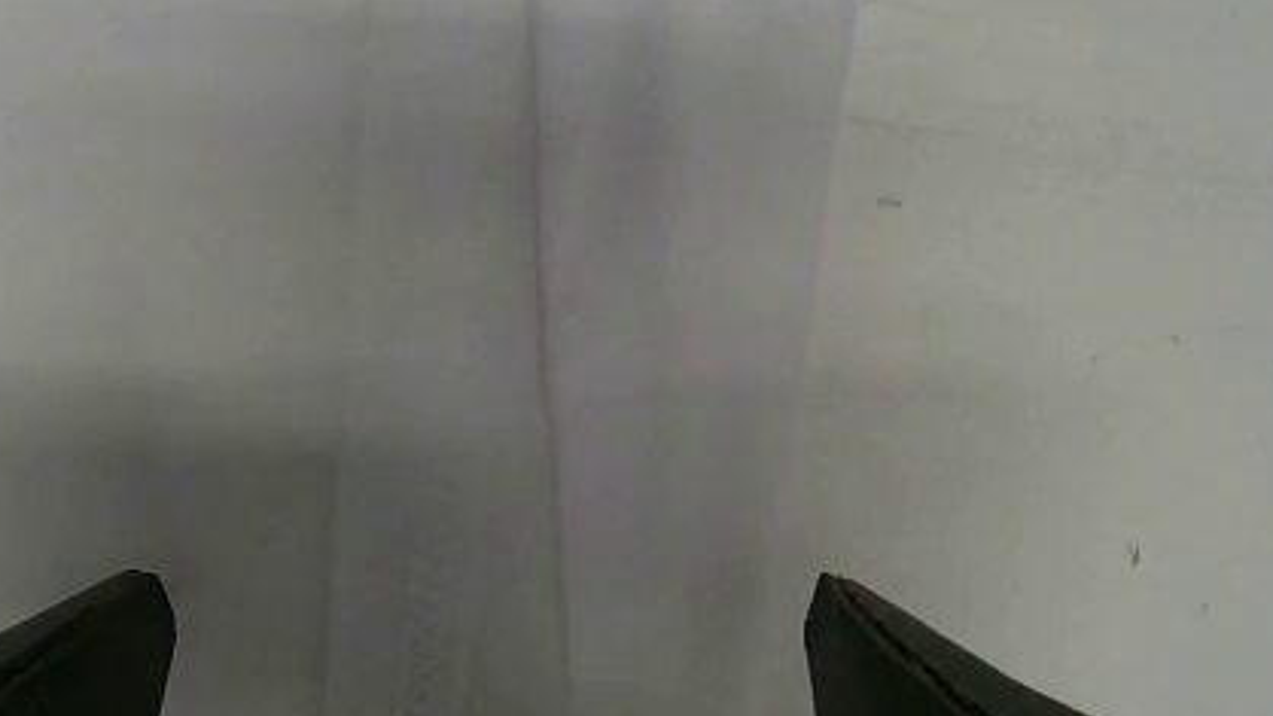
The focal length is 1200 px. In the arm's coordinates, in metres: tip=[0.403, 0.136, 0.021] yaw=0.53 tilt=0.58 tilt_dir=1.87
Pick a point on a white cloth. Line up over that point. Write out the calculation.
White cloth: at (19, 68)
Spot straight below the gripper: (478, 577)
Gap right in the image ≈ -0.050 m
Gap up in the image ≈ 0.064 m
Image right, in the arm's axes = (cos(yaw), sin(yaw)) = (cos(0.53), sin(0.53)) = (0.863, 0.506)
Image up, in the arm's axes = (-sin(yaw), cos(yaw)) = (-0.506, 0.863)
Move = gap right * image right + gap up * image up = -0.050 * (0.863, 0.506) + 0.064 * (-0.506, 0.863) = (-0.076, 0.030) m
Goal = tip + move = (0.403, 0.136) + (-0.076, 0.030) = (0.327, 0.166) m
Length of the move = sqrt((-0.076)^2 + 0.030^2) = 0.082 m
Lined up before moving (within 0.02 m)? 0.082 >= 0.02, so no
